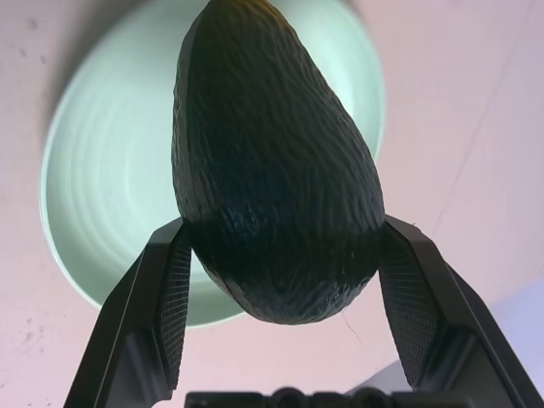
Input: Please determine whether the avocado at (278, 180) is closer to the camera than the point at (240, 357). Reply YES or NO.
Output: YES
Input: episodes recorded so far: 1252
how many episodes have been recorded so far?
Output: 1252 episodes
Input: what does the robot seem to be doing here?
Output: moving an avocado with the gripper
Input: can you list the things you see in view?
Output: avocado, green plate, black gripper fingers, pinkish surface
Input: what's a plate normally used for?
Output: it's normally used for holding or serving food.
